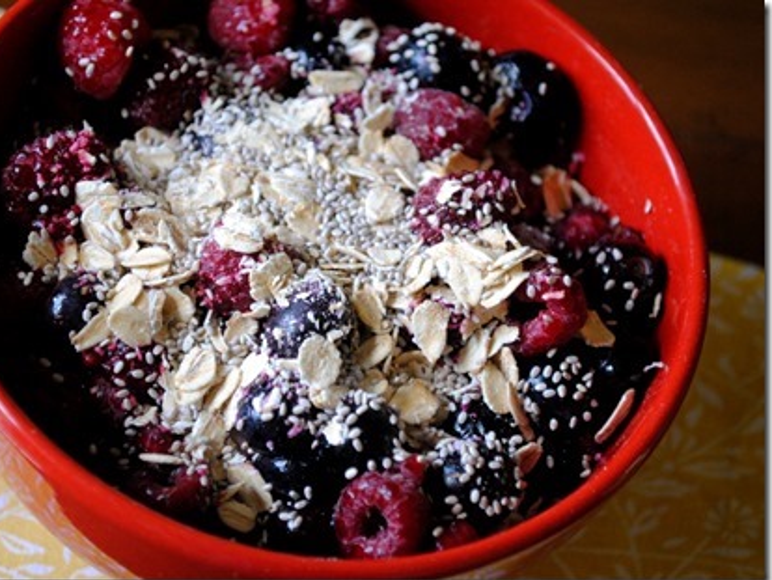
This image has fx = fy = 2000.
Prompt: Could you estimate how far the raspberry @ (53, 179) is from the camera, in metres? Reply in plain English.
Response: The depth of the raspberry @ (53, 179) is 0.296 metres.

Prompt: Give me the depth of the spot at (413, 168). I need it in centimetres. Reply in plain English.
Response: The spot at (413, 168) appears at a camera distance of 31.3 centimetres.

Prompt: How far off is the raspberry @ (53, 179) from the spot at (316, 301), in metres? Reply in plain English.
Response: The 3D distance between the spot at (316, 301) and the raspberry @ (53, 179) comes to 0.044 metres.

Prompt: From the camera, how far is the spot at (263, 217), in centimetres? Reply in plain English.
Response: The distance between the lens and the spot at (263, 217) is 29.9 centimetres.

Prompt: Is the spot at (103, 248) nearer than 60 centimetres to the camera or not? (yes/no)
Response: yes

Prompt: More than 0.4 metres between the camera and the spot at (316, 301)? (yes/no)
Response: no

